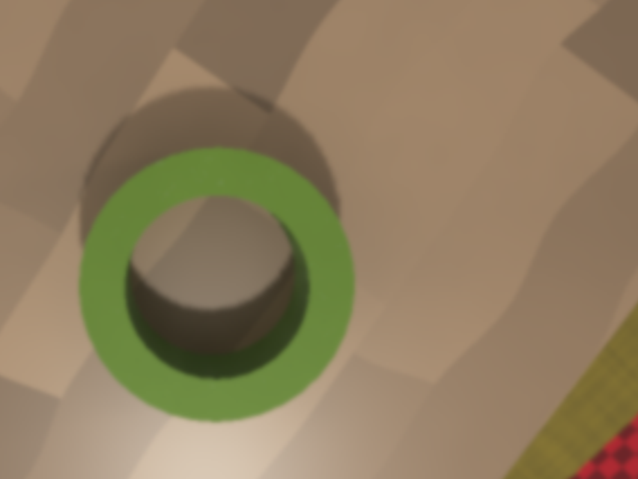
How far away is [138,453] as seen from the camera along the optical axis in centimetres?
42.0

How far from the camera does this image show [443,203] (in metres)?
0.431

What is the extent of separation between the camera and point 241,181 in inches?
14.48

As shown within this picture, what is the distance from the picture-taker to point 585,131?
0.438 meters

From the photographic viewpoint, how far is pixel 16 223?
1.317ft

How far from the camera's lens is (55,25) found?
397 millimetres

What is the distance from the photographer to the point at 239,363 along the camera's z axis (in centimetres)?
39.8
